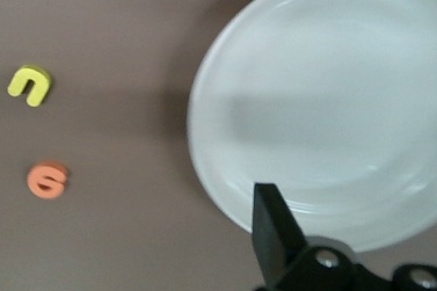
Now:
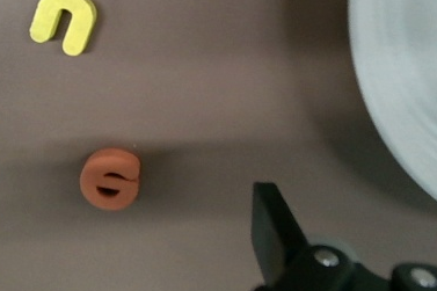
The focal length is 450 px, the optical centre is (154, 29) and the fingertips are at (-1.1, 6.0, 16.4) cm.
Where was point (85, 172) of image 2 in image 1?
[31, 173]
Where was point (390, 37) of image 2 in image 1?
[216, 135]
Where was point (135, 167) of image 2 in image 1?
[63, 175]
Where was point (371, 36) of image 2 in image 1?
[201, 137]
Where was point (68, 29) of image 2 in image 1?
[32, 91]
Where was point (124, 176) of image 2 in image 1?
[56, 179]
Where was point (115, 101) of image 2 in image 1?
[55, 134]
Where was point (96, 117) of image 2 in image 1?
[43, 142]
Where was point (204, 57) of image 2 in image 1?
[112, 119]
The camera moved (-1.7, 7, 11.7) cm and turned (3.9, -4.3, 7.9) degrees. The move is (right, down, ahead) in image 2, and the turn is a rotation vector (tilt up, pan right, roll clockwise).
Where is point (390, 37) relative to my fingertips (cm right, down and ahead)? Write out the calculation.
In image 1: (216, 135)
Lens distortion: small
Without the rotation = (216, 135) rotated by (-3.9, 4.3, -7.9) degrees = (269, 157)
Parallax in x = 269 - 390 = -121 px
Pixels from centre = 269 - 154 = 115 px
Depth = (focal length * move right - pixels from centre * move ahead) / parallax = (450 * (-1.7) - 115 * 11.7) / (-121) = (-765 - 1345.5) / (-121) = -2110.5 / (-121) = 17.4 cm
Right of the camera = (x - centre x) * depth / focal length = (390 - 154) * 17.4 / 450 = 9.1 cm
Down from the camera = (y - centre y) * depth / focal length = (37 - 29) * 17.4 / 450 = 0.3 cm
Offset = (right, down, depth) - fingertips = (9.1, 0.3, 17.4) - (-1.1, 6.0, 16.4) = (10.2, -5.7, 1.0) cm
Would closing now pinch that exact spot? no
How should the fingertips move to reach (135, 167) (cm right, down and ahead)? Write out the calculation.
In image 1: (63, 175)
Lens distortion: small
Without the rotation = (63, 175) rotated by (-3.9, 4.3, -7.9) degrees = (119, 217)
Parallax in y = 217 - 167 = 50 px
Pixels from centre = 217 - 29 = 188 px
Depth = (focal length * move down - pixels from centre * move ahead) / parallax = (450 * 7 - 188 * 11.7) / 50 = (3150 - 2199.6) / 50 = 950.4 / 50 = 19.0 cm
Right of the camera = (x - centre x) * depth / focal length = (135 - 154) * 19.0 / 450 = -0.8 cm
Down from the camera = (y - centre y) * depth / focal length = (167 - 29) * 19.0 / 450 = 5.8 cm
Offset = (right, down, depth) - fingertips = (-0.8, 5.8, 19.0) - (-1.1, 6.0, 16.4) = (0.3, -0.2, 2.6) cm
Would closing now pinch that exact spot? no
